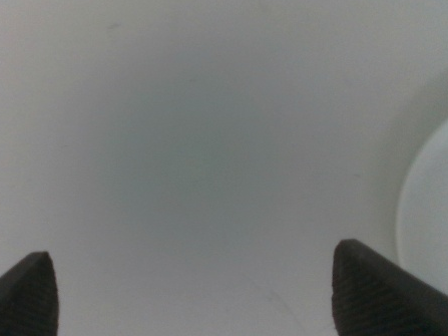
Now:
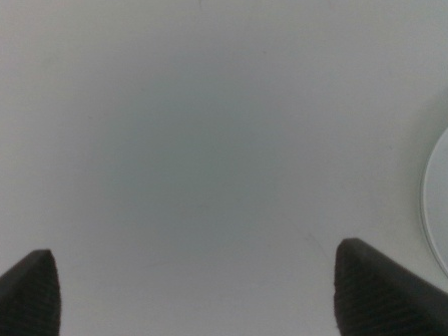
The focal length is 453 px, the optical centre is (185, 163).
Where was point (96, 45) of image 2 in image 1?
[2, 85]
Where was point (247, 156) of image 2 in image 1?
[188, 199]
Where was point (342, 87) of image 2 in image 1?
[295, 95]
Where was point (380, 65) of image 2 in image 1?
[341, 58]
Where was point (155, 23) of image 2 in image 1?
[65, 47]
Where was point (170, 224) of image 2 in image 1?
[109, 291]
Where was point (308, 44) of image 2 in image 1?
[248, 45]
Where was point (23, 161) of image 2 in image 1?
out of view
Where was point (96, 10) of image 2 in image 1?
out of view
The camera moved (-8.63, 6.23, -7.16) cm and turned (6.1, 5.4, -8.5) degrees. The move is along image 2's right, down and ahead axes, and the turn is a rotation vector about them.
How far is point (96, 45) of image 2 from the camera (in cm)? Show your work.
Same point in image 1: (2, 85)
Lens distortion: small
With the camera's turn undone = (2, 85) rotated by (-6.1, -5.4, 8.5) degrees = (-36, 102)
Disparity in x = -36 − 96 = -132 px
Pixels from centre = -36 − 185 = -221 px
Depth = (focal length × move right − pixels from centre × move ahead) / disparity = (453 × (-8.63) − (-221) × (-7.16)) / (-132) = (-3909.39 − 1582.36) / (-132) = -5491.75 / (-132) = 41.6 cm
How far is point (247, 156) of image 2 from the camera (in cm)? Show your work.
Same point in image 1: (188, 199)
Lens distortion: small
With the camera's turn undone = (188, 199) rotated by (-6.1, -5.4, 8.5) degrees = (136, 245)
Disparity in x = 136 − 247 = -111 px
Pixels from centre = 136 − 185 = -49 px
Depth = (focal length × move right − pixels from centre × move ahead) / disparity = (453 × (-8.63) − (-49) × (-7.16)) / (-111) = (-3909.39 − 350.84) / (-111) = -4260.23 / (-111) = 38.4 cm
